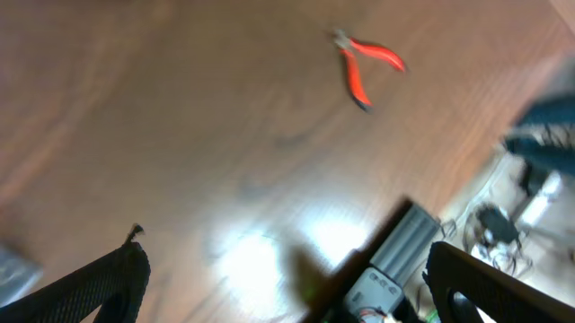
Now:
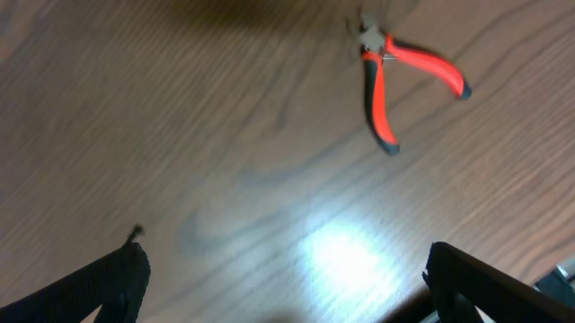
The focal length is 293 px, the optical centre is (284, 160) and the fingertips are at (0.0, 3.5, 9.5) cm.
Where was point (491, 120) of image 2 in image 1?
[422, 83]
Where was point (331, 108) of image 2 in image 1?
[324, 88]
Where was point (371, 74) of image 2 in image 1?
[346, 61]
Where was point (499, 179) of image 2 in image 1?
[432, 119]
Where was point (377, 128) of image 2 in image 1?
[356, 96]
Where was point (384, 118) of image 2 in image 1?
[361, 88]
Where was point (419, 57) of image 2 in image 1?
[373, 50]
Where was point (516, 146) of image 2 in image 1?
[438, 96]
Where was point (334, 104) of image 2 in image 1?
[325, 85]
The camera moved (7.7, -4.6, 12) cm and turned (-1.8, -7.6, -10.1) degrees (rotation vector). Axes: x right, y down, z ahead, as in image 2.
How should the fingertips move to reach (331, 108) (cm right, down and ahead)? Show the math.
Match in image 1: (324, 88)
Lens distortion: small
Without the rotation = (324, 88) rotated by (1.8, 7.6, 10.1) degrees = (378, 88)
Parallax in x = 378 - 331 = 47 px
Pixels from centre = 378 - 284 = 94 px
Depth = (focal length * move right - pixels from centre * move ahead) / parallax = (293 * 7.7 - 94 * 12) / 47 = (2256.1 - 1128) / 47 = 1128.1 / 47 = 24.0 cm
Right of the camera = (x - centre x) * depth / focal length = (331 - 284) * 24.0 / 293 = 3.8 cm
Down from the camera = (y - centre y) * depth / focal length = (108 - 160) * 24.0 / 293 = -4.3 cm
From the fingertips = (right, down, depth) - fingertips = (3.8, -4.3, 24.0) - (0.0, 3.5, 9.5) = (3.8, -7.8, 14.5) cm
If I closed now, would that point be between the fingertips? no
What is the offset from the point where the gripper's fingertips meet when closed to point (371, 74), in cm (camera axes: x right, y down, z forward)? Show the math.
Match in image 1: (346, 61)
Lens distortion: small
Without the rotation = (346, 61) rotated by (1.8, 7.6, 10.1) degrees = (407, 63)
Parallax in x = 407 - 371 = 36 px
Pixels from centre = 407 - 284 = 123 px
Depth = (focal length * move right - pixels from centre * move ahead) / parallax = (293 * 7.7 - 123 * 12) / 36 = (2256.1 - 1476) / 36 = 780.1 / 36 = 21.7 cm
Right of the camera = (x - centre x) * depth / focal length = (371 - 284) * 21.7 / 293 = 6.4 cm
Down from the camera = (y - centre y) * depth / focal length = (74 - 160) * 21.7 / 293 = -6.4 cm
From the fingertips = (right, down, depth) - fingertips = (6.4, -6.4, 21.7) - (0.0, 3.5, 9.5) = (6.4, -9.9, 12.2) cm
If I closed now, would that point be between the fingertips? no
